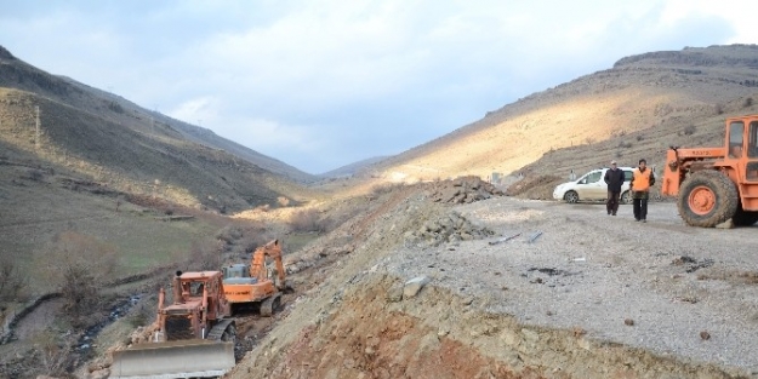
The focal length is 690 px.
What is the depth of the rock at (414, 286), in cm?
886.7
